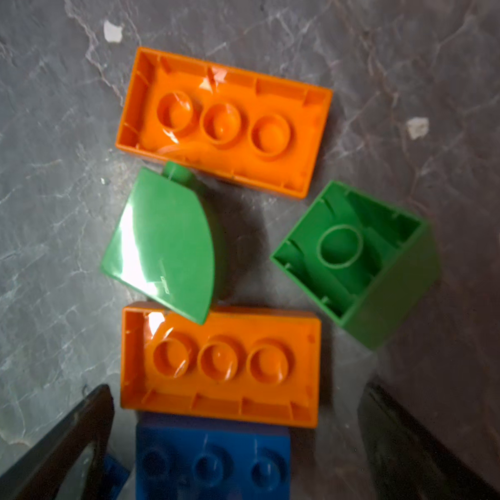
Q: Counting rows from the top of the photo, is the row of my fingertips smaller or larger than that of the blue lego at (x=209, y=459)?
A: The row number is smaller for the fingertips.
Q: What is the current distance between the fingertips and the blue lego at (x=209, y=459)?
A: My estimate: 15 millimetres.
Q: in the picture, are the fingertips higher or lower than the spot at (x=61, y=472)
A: In the picture, the fingertips appear higher than the spot at (x=61, y=472).
